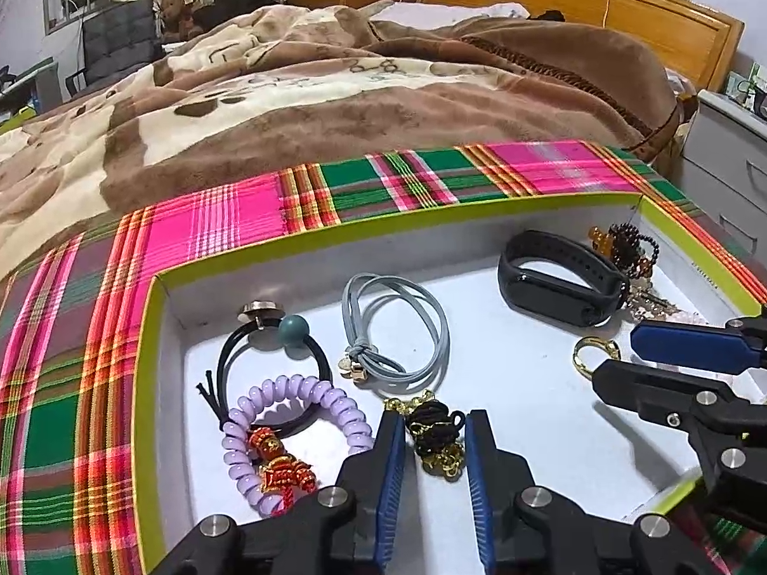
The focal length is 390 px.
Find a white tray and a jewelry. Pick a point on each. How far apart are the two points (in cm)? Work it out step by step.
White tray: at (511, 368), depth ≈ 16.0 cm
Jewelry: at (363, 362), depth ≈ 14.4 cm
Difference across the image ≈ 5.9 cm
Depth difference = 16.0 − 14.4 = 1.6 cm
Straight-line distance = √(difference across the image² + depth difference²) = √(5.9² + 1.6²) = 6.1 cm
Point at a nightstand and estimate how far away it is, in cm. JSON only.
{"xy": [751, 179], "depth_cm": 58.0}
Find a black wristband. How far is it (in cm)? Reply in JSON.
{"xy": [529, 290], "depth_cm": 17.4}
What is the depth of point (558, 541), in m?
0.062
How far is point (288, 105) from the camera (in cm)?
48.7
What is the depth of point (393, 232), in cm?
17.5
